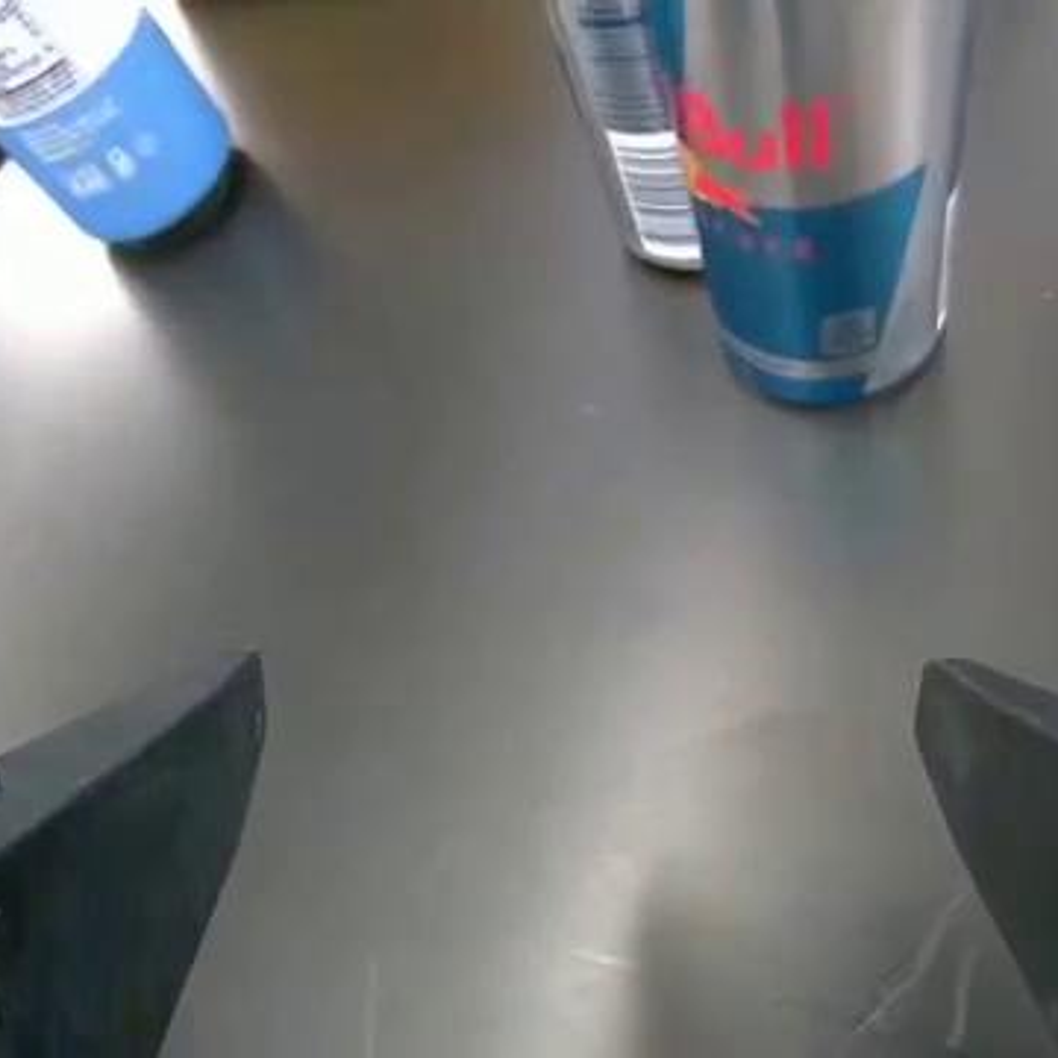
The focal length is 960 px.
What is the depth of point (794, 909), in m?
0.179
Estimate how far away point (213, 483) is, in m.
0.278
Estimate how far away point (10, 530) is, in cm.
29.7
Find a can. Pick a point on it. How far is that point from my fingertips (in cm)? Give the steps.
Where the fingertips would meet: at (597, 704), depth ~ 11.0 cm
Can: at (824, 83), depth ~ 14.8 cm
Forward = object depth - fingertip depth = 14.8 - 11.0 = 3.8 cm
Right of the fingertips ~ 3.9 cm
Down from the fingertips ~ -9.0 cm
Straight-line distance = sqrt(forward**2 + right**2 + down**2) = sqrt(3.8**2 + 3.9**2 + (-9.0)**2) = 10.5 cm
